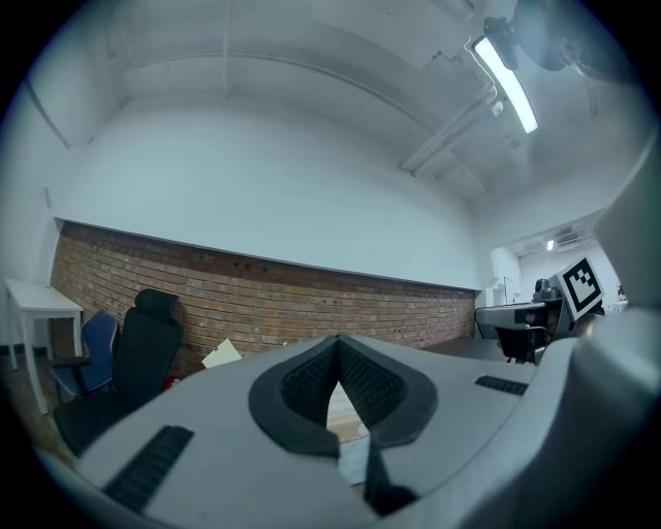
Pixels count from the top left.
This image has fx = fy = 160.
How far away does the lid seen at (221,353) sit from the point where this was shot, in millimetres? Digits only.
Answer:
515
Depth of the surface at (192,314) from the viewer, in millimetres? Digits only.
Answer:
771
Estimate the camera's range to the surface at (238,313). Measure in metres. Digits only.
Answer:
0.887
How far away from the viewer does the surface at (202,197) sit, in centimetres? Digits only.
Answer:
79.8
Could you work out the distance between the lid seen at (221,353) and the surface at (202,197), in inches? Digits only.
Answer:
36.3
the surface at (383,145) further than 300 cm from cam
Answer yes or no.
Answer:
no
